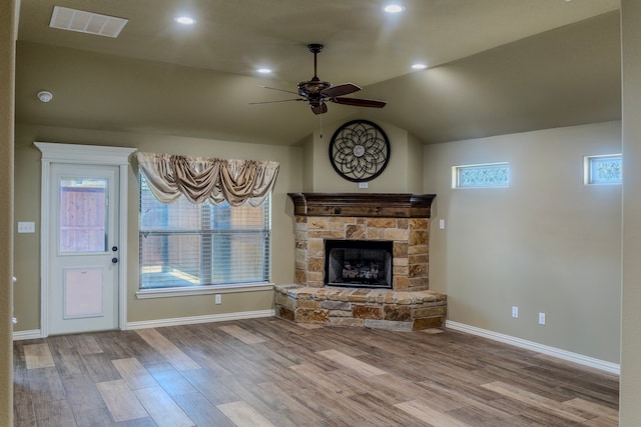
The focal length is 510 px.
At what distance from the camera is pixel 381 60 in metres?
4.54

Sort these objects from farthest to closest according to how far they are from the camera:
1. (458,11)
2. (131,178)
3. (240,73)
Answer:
(131,178) → (240,73) → (458,11)

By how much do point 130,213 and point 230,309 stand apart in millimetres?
1791

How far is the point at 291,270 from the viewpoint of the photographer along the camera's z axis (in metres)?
7.09

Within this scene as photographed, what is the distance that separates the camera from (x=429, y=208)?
656cm

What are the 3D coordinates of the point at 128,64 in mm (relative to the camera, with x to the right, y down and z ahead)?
(-1782, -1387, 4695)

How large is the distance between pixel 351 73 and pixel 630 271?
11.7 ft

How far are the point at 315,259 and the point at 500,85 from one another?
319 cm

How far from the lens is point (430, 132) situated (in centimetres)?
630

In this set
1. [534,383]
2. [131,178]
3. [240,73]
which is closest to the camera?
[534,383]

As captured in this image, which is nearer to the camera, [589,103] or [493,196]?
[589,103]

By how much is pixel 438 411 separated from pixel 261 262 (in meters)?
3.75

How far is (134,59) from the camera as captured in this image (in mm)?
4609

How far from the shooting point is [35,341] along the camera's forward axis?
541 cm

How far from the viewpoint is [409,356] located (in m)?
5.05

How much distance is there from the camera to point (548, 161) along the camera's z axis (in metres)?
5.21

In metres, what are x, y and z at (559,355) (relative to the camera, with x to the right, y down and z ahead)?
(2.40, 1.43, 5.08)

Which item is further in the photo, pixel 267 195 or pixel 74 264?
pixel 267 195

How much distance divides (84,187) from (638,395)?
5582 millimetres

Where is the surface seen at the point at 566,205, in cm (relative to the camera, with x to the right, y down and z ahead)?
(245, -8, 504)

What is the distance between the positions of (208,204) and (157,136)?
3.46 feet

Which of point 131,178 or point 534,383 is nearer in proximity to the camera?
point 534,383

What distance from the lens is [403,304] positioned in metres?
6.11
